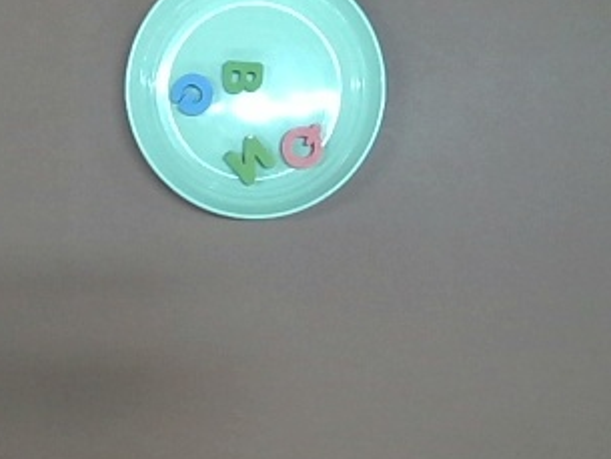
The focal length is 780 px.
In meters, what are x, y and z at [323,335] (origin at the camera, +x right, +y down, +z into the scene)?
(0.013, 0.087, 0.637)

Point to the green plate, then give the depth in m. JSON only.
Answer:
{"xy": [197, 155], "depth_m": 0.610}

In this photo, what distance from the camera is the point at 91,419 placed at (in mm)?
620

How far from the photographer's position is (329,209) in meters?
0.630

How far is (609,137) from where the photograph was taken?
652mm

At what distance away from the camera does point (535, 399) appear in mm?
662

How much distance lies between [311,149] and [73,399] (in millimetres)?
281

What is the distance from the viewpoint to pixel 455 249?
64.5cm

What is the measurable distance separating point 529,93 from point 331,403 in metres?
0.294

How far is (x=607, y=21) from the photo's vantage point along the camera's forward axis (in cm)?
64.5

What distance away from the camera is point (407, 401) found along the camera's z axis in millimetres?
650

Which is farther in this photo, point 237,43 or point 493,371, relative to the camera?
point 493,371

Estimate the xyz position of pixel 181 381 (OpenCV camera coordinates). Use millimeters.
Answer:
(-102, 125, 627)

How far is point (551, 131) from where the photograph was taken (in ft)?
2.122

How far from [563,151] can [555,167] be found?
14 mm

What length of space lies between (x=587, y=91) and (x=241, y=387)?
36.3 centimetres
